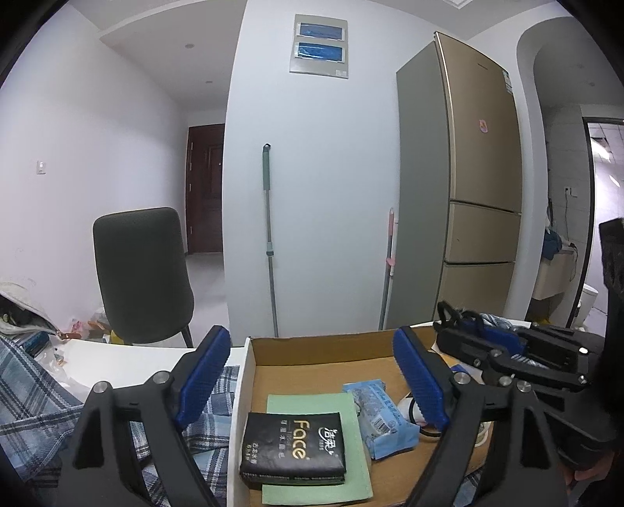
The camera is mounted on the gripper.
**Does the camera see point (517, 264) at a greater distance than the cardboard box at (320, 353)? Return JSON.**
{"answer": true}

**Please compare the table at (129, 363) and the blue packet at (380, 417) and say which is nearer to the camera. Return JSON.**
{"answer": "blue packet"}

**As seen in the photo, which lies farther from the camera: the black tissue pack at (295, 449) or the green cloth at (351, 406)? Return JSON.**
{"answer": "green cloth"}

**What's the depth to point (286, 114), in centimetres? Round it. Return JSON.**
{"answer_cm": 107}

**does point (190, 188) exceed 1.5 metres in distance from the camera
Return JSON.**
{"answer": true}

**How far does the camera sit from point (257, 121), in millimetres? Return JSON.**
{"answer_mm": 1065}

